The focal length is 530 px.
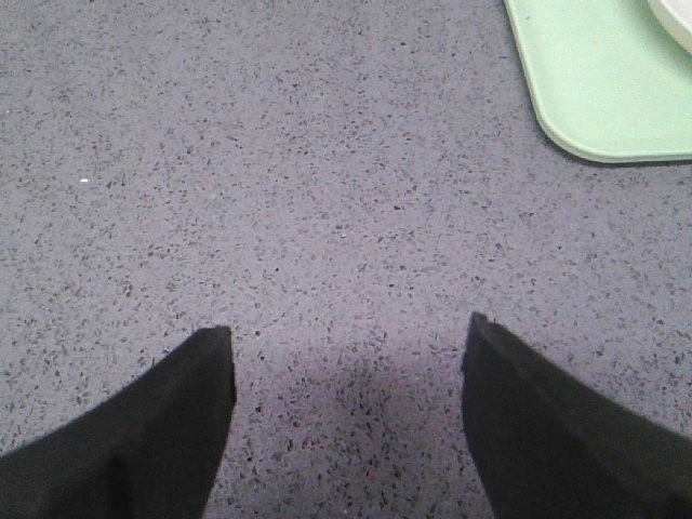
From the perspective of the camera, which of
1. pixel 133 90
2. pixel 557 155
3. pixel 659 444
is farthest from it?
pixel 133 90

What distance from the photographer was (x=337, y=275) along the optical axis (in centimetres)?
25.1

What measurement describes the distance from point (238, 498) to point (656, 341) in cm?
18.9

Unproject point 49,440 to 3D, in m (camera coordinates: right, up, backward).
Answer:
(-0.040, -0.027, -0.072)

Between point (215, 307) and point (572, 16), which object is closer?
point (215, 307)

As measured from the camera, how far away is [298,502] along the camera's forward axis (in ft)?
0.674

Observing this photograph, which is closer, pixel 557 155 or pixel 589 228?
pixel 589 228

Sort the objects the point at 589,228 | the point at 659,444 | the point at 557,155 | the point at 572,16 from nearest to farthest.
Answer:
the point at 659,444 → the point at 589,228 → the point at 557,155 → the point at 572,16

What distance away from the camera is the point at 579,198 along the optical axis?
0.893 ft

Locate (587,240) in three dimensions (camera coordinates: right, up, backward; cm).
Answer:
(11.7, -0.2, -26.0)

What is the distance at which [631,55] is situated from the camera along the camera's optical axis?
0.318 meters

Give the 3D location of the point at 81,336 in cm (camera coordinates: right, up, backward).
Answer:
(-11.8, -4.5, -23.8)

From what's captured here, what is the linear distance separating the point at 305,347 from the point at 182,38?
21.2cm

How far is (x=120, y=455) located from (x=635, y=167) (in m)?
0.286

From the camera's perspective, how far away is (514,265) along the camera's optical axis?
0.253 m

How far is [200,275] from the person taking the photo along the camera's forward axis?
251 millimetres

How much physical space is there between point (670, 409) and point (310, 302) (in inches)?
6.24

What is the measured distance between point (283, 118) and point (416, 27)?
10.8 cm

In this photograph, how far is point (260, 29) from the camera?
332mm

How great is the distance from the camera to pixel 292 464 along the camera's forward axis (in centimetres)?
21.2

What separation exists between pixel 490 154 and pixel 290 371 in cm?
15.5

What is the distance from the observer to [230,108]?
0.301 m

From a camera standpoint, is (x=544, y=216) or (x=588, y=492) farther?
(x=544, y=216)
